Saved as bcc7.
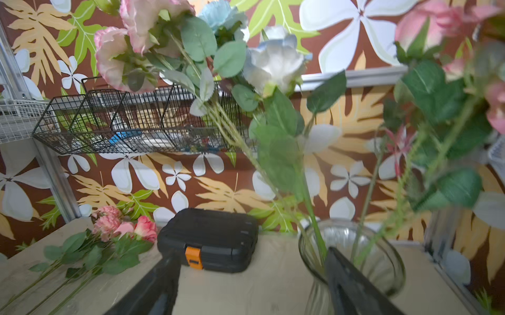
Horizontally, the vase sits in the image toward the right.
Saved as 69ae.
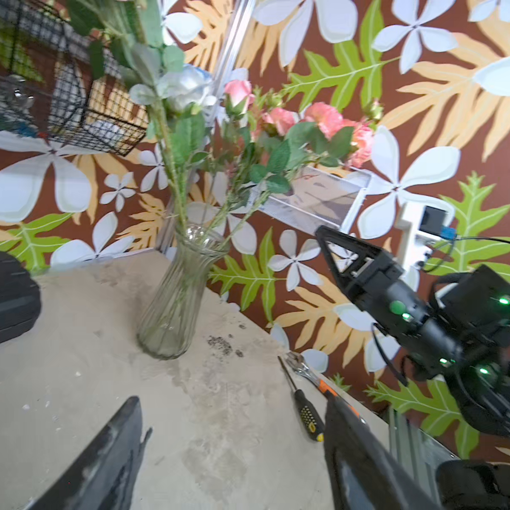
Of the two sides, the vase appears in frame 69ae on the left.
